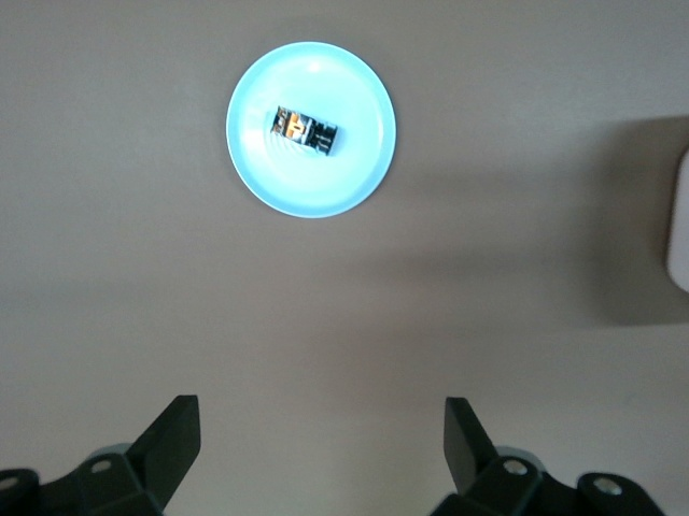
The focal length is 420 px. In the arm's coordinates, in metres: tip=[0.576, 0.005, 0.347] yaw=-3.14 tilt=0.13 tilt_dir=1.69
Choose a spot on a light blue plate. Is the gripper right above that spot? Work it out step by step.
Light blue plate: pixel (321, 81)
Spot straight below the gripper: (334, 252)
Offset right in the image ≈ -0.010 m
Offset up in the image ≈ 0.193 m
Image right, in the arm's axes = (cos(yaw), sin(yaw)) = (cos(-3.14), sin(-3.14)) = (-1.000, -0.002)
Image up, in the arm's axes = (-sin(yaw), cos(yaw)) = (0.002, -1.000)
Move = offset right × image right + offset up × image up = -0.010 × (-1.000, -0.002) + 0.193 × (0.002, -1.000) = (0.010, -0.193) m
New position = tip + move = (0.576, 0.005) + (0.010, -0.193) = (0.586, -0.188) m
Length of the move = √(0.010² + (-0.193)²) = 0.193 m
Lined up (within 0.02 m)? 0.193 ≥ 0.02, so no
